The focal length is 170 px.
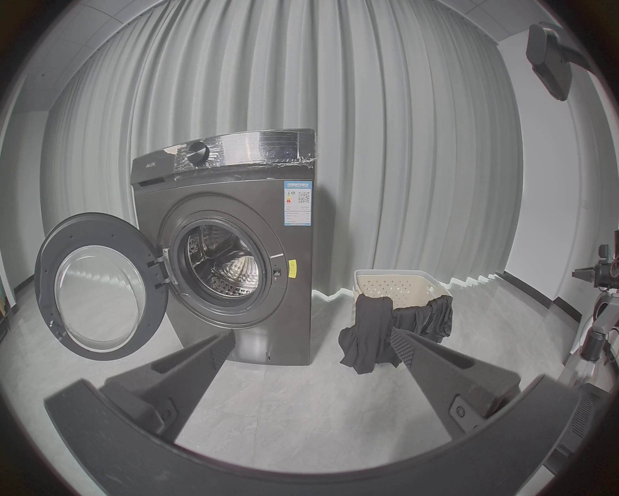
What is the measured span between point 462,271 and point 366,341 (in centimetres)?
134.7

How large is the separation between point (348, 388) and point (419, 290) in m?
0.558

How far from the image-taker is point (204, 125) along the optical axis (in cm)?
74.0

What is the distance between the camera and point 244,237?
0.433 meters

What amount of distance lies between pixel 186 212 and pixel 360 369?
32.05 inches

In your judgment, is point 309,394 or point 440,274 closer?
point 309,394

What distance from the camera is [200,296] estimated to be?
513 mm

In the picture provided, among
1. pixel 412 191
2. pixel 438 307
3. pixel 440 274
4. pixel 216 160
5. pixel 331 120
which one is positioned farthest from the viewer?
pixel 440 274

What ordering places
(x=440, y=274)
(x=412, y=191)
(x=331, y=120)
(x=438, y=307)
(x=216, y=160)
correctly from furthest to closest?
(x=440, y=274) > (x=412, y=191) > (x=331, y=120) > (x=438, y=307) > (x=216, y=160)

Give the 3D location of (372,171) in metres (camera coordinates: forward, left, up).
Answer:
(0.883, -0.365, 0.445)

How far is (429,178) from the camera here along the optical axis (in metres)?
0.884

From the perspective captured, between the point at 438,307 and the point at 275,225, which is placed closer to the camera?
the point at 275,225

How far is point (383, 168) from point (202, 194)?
3.028 feet

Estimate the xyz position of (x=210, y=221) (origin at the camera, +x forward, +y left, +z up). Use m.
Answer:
(0.417, 0.271, 0.073)

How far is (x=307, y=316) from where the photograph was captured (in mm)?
522

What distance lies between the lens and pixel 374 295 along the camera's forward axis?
0.782 m

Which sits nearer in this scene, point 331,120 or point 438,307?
point 438,307

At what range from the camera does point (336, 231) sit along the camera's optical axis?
96.5 centimetres

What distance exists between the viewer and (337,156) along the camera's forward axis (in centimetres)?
83.5

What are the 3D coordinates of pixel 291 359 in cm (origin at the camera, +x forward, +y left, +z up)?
(60.1, 7.0, -45.0)

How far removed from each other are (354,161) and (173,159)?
906mm

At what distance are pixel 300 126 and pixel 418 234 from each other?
0.994m

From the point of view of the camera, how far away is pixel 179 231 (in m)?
0.428
